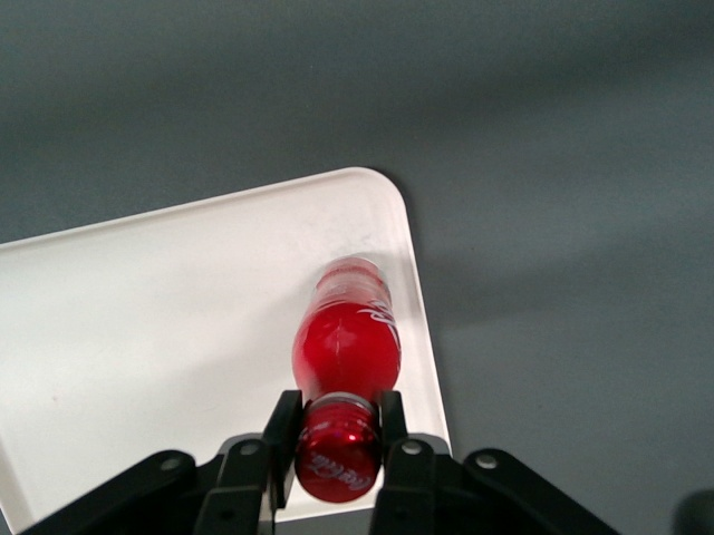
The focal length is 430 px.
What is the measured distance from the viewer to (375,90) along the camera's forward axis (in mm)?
288

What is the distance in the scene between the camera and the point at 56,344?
32.4 cm

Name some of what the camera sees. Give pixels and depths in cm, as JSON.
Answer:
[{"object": "cream-white tray", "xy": [146, 323], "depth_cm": 32.0}, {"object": "coke bottle", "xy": [347, 336], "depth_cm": 16.1}]

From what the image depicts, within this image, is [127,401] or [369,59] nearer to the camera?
[369,59]

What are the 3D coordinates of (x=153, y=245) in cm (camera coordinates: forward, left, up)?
(30.9, 15.1, 1.6)

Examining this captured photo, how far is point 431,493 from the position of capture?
0.085 m

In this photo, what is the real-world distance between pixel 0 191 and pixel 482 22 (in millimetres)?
354

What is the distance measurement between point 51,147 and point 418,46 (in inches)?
10.33

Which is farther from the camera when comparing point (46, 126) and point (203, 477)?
point (46, 126)

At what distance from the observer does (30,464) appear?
34.4 centimetres

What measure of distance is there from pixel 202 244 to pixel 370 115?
15.0 centimetres

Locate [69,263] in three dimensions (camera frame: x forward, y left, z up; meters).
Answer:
(0.312, 0.214, 0.003)

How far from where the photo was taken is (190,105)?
0.956ft

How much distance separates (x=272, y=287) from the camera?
314 millimetres

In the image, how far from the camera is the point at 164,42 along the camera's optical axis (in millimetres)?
283

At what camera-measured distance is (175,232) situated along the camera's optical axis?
307mm

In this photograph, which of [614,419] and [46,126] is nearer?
[46,126]

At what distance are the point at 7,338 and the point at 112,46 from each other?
0.230 meters
